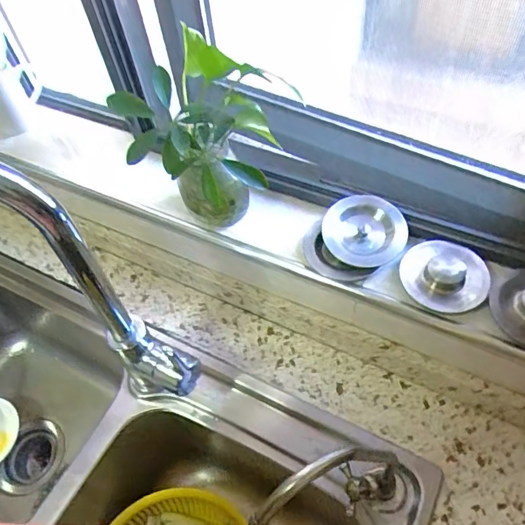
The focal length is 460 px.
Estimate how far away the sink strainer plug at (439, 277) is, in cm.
45.9
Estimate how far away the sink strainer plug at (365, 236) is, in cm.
48.4
